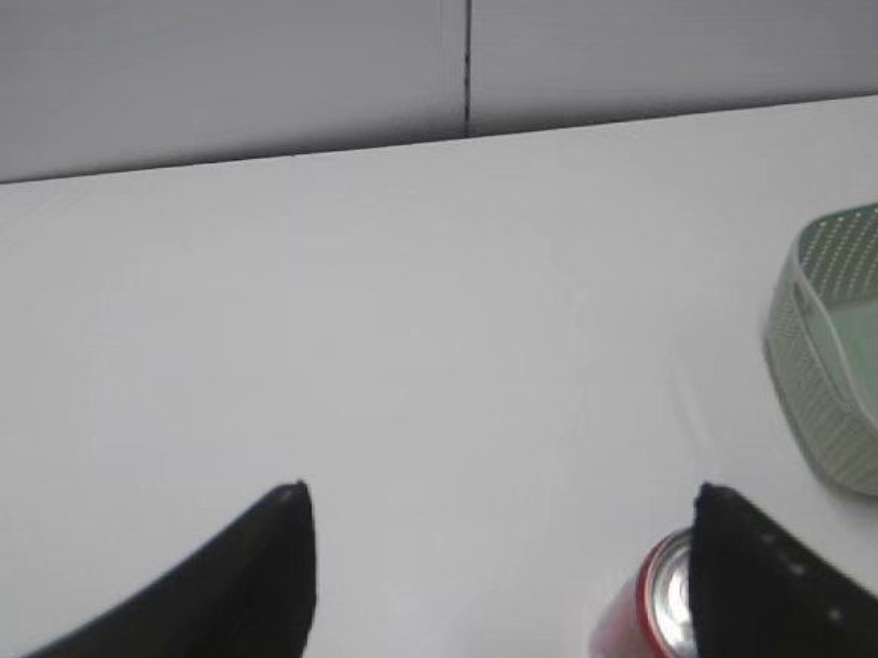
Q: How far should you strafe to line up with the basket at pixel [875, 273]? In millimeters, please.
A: Right: 239 millimeters
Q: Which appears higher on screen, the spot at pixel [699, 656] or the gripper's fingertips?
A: The gripper's fingertips
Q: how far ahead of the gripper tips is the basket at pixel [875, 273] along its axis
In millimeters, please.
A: Roughly 352 millimeters
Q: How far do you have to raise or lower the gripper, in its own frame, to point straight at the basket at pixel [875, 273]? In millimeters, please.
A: Down: 57 millimeters
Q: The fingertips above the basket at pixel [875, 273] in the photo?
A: No
